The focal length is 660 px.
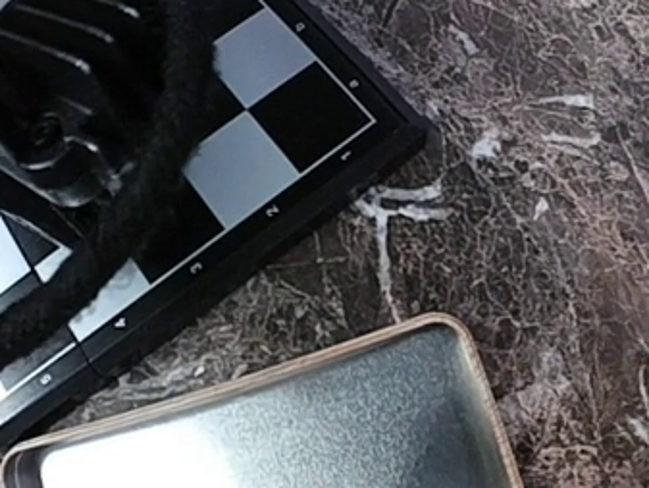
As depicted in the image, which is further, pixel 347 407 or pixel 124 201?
pixel 347 407

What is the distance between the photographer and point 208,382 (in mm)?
223

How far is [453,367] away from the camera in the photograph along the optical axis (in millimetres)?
220

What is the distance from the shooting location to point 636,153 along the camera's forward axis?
239mm

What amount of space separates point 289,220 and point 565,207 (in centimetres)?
10.2

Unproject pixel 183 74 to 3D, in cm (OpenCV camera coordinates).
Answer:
(-1.8, -2.2, 8.4)

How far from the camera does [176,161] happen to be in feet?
0.270

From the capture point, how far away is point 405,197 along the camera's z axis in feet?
0.779

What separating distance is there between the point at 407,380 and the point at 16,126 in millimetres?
165

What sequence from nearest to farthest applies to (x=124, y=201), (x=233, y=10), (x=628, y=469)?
(x=124, y=201)
(x=628, y=469)
(x=233, y=10)

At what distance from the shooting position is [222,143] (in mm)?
228

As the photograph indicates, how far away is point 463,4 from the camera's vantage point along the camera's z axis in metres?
0.258

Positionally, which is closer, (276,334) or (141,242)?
(141,242)

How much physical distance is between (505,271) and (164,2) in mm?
173

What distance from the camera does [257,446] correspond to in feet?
0.706

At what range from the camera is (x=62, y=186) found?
0.088 metres

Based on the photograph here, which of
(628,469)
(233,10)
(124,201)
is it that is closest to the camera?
(124,201)

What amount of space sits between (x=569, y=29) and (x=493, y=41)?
35mm

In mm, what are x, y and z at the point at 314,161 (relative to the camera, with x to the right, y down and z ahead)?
(-3, -28, 225)

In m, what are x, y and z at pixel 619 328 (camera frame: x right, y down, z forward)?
(0.107, 0.031, 0.222)

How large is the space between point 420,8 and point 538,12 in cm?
5.1

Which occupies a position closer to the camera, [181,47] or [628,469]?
[181,47]

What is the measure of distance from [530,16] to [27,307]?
24.1 centimetres
